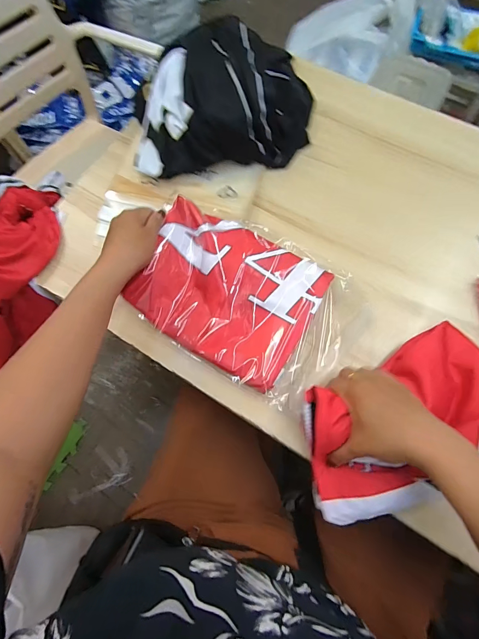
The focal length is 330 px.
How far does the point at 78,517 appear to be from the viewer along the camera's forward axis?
0.929 meters

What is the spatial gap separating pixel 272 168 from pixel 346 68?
3.896 feet

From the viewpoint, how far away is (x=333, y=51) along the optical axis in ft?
4.511

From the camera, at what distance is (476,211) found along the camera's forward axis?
491 mm

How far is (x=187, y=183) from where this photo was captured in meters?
0.524

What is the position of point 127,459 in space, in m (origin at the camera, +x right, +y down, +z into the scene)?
(-0.337, 0.419, 0.994)

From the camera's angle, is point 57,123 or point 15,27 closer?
point 15,27

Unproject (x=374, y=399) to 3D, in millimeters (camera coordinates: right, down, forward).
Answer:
(134, 79, 329)

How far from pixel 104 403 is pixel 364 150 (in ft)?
3.251

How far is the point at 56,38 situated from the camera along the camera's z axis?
2.419 ft

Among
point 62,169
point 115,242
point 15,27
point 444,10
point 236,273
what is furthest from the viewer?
point 444,10

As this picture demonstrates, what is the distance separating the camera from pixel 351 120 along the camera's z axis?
1.853 ft

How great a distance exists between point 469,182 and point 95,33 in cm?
84.5

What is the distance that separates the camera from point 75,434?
100.8 cm

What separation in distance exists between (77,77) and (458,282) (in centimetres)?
96.6

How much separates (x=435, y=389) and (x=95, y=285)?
389 millimetres

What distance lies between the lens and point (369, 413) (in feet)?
1.070

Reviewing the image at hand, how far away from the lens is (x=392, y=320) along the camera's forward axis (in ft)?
1.487

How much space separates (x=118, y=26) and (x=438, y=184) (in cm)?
180.3

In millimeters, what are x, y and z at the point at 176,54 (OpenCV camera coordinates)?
(-96, -405, 507)

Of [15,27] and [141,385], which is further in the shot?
[141,385]

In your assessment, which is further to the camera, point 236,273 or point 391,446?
point 236,273

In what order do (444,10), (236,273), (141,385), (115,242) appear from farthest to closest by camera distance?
(444,10), (141,385), (236,273), (115,242)
